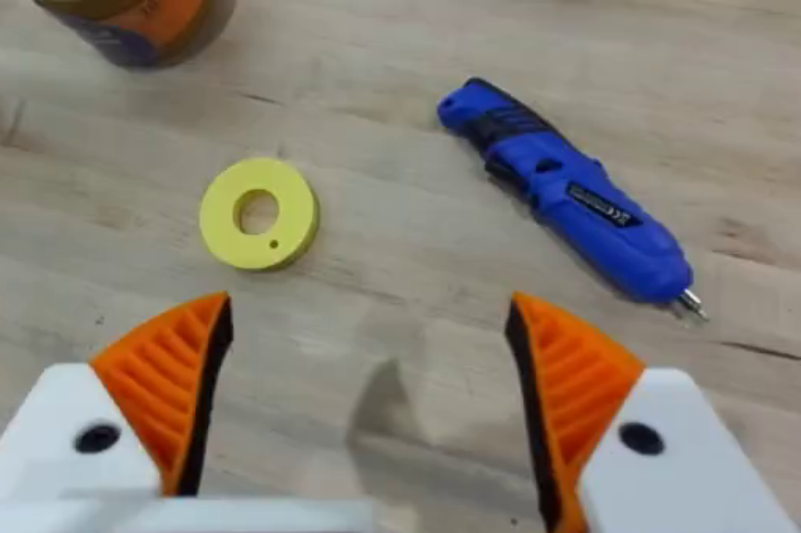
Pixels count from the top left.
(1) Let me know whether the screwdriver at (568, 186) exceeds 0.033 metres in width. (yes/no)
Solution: Yes.
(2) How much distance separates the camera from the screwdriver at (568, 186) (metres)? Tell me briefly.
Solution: Approximately 0.382 metres.
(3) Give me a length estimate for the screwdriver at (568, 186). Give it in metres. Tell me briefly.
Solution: Estimated 0.228 metres.
